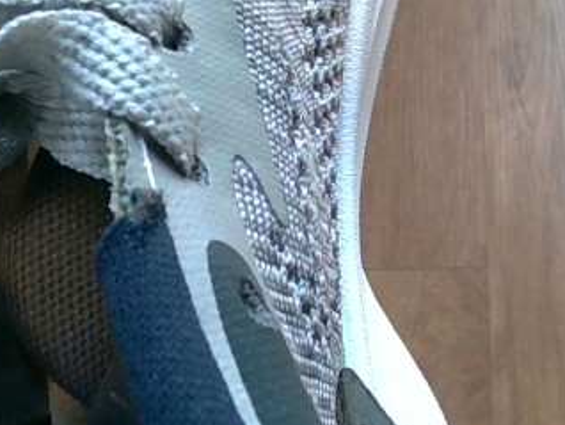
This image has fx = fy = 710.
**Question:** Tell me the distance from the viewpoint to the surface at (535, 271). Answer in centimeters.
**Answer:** About 47.8cm.

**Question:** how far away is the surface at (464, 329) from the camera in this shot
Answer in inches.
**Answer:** About 19.1in.

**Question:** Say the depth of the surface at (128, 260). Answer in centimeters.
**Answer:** About 6.6cm.

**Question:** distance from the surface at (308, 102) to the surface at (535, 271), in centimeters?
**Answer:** About 41.4cm.

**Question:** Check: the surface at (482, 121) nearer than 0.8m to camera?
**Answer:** Yes.

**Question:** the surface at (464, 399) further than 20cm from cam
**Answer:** Yes.

